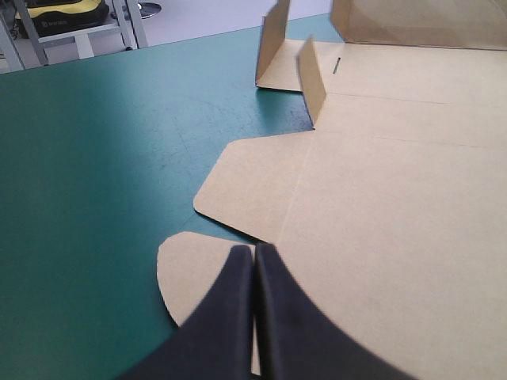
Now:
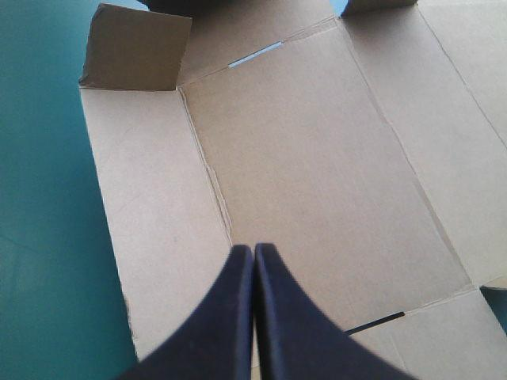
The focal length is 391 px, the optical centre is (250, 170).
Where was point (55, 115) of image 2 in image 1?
[83, 147]
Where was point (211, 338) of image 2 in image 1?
on the gripper
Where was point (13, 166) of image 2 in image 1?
[34, 189]
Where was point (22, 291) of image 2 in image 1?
[23, 306]
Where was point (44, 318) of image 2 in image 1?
[43, 335]
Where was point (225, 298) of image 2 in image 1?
on the gripper
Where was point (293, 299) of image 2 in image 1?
on the gripper
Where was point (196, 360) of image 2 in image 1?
on the gripper
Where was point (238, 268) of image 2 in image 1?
on the gripper
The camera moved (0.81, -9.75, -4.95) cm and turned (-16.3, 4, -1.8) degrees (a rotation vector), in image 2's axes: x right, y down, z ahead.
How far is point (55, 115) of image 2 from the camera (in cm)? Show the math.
In image 1: (83, 147)
Lens distortion: small
Without the rotation = (83, 147) rotated by (16.3, -4, 1.8) degrees = (40, 21)
Shift in y = 21 - 115 = -94 px
Pixels from centre = 21 - 170 = -149 px
Depth = (focal length * move down - pixels from centre * move ahead) / shift = (391 * (-9.75) - (-149) * (-4.95)) / (-94) = (-3812.25 - 737.55) / (-94) = -4549.8 / (-94) = 48.4 cm
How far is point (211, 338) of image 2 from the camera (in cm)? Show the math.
In image 1: it moves with the camera, so can't triangulate
Estimated depth ≈ 7.1 cm
